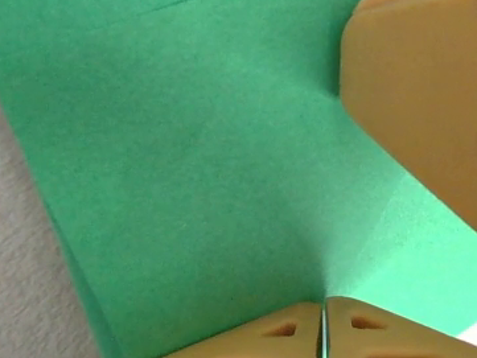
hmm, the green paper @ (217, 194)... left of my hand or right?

Left.

